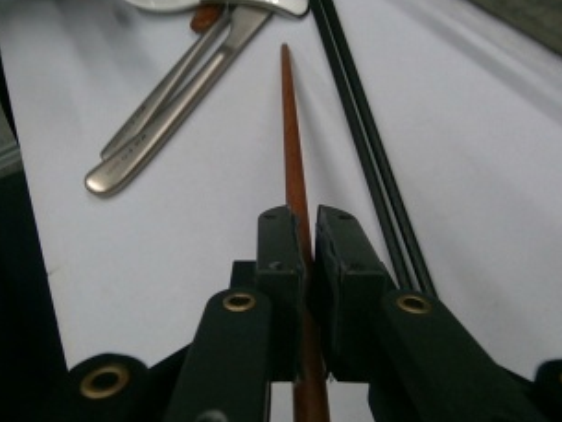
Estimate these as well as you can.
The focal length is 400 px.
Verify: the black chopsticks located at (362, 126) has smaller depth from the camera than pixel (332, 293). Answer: no
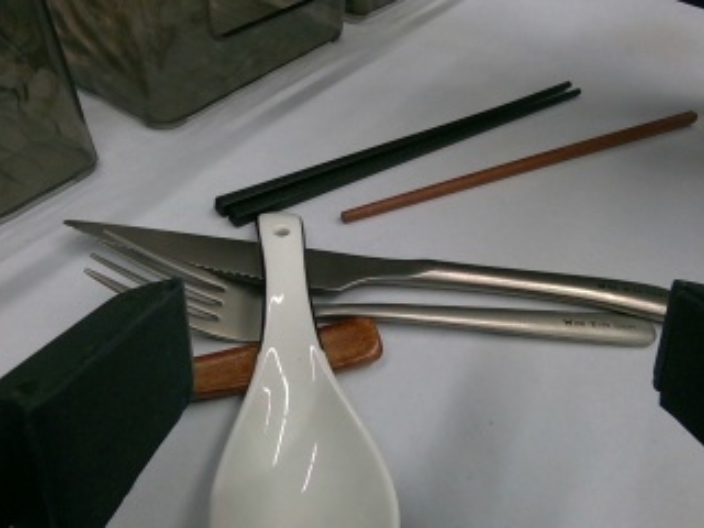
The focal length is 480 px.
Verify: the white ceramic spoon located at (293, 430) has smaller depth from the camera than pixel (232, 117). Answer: yes
